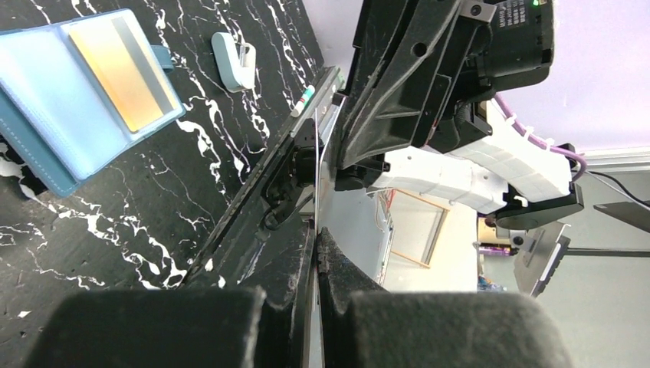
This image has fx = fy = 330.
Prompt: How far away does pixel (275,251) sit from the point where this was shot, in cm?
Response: 48.8 cm

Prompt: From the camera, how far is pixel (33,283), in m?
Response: 0.228 m

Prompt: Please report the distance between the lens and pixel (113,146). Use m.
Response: 0.260 m

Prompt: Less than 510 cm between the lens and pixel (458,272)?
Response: yes

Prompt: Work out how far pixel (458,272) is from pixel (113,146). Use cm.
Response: 271.9 cm

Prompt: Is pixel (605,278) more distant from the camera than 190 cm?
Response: yes

